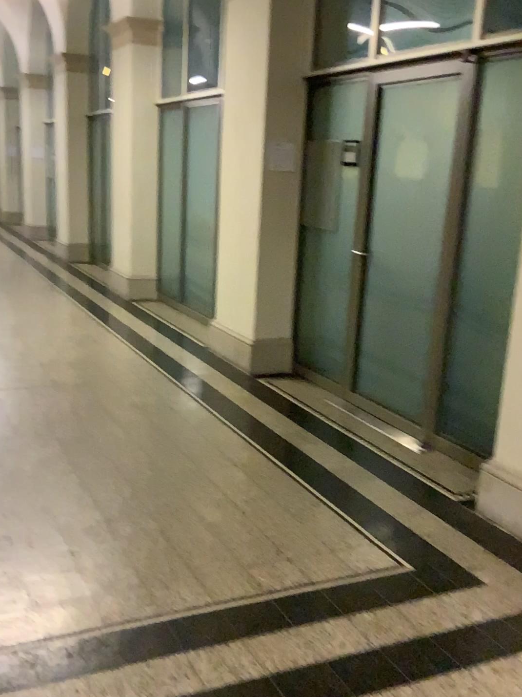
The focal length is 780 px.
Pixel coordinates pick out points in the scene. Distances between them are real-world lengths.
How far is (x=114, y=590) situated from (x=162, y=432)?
185cm

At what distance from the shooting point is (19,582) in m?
2.89

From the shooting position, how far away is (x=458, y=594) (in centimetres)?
294

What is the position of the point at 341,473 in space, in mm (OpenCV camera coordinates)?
(429, 662, 4150)

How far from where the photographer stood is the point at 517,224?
153 inches

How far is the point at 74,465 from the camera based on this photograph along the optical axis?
13.4ft

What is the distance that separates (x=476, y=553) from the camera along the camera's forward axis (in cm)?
329

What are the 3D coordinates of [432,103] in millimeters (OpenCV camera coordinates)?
(962, -1366, 4387)

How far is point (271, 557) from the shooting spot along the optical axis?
125 inches

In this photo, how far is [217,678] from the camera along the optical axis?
7.83ft

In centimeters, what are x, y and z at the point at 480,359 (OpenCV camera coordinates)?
(119, 6, 423)

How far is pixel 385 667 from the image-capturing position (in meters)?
2.47

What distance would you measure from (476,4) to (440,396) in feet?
6.75

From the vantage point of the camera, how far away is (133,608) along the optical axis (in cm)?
276

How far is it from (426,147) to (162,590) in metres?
2.89

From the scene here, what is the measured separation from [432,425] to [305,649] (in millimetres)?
2235
